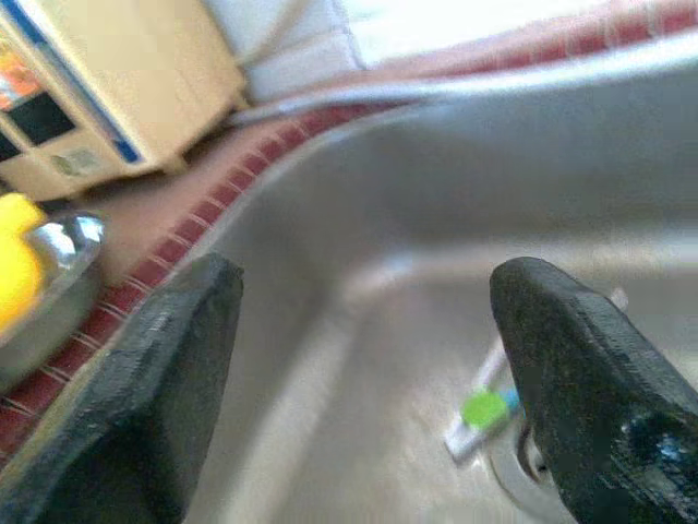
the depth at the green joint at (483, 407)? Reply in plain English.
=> The green joint at (483, 407) is at a depth of 10.9 in.
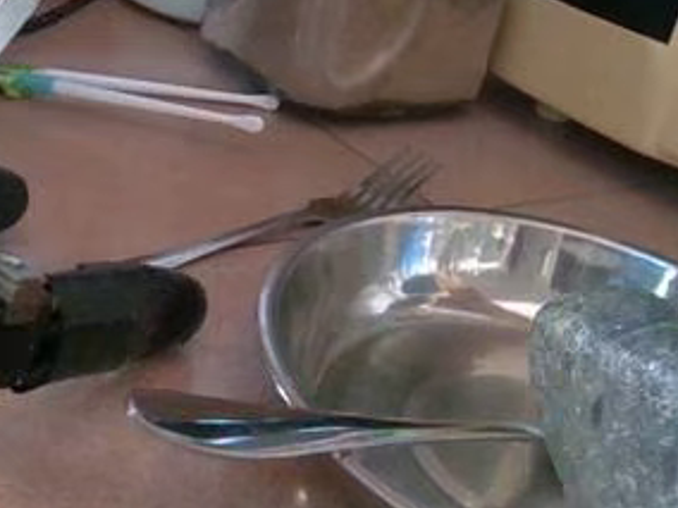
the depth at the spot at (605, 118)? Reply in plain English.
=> The spot at (605, 118) is at a depth of 17.3 in.
